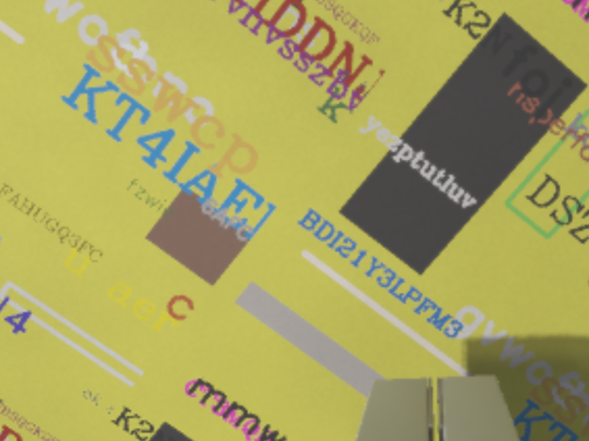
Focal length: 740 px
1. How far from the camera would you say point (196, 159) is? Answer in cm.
13 cm.
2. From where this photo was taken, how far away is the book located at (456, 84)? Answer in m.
0.12 m.
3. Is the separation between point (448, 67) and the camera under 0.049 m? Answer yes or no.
No.
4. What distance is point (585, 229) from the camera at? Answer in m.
0.12 m.
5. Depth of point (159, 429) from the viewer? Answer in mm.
151 mm.
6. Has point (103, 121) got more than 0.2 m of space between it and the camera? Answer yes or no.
No.
